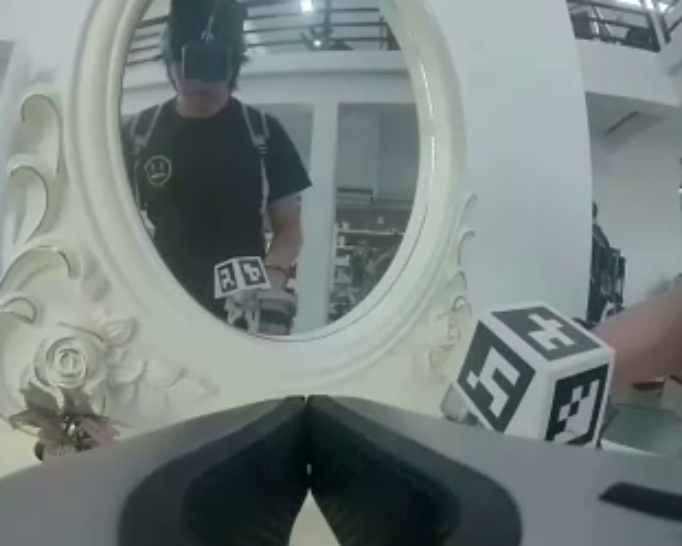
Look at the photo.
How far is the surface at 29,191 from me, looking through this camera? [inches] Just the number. 7.8
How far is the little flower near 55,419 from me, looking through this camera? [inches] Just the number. 6.9
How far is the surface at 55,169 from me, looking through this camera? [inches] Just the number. 8.0
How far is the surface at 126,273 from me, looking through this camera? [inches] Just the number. 9.8
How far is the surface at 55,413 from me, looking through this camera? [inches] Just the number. 7.0
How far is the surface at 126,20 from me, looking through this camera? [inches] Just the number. 8.3
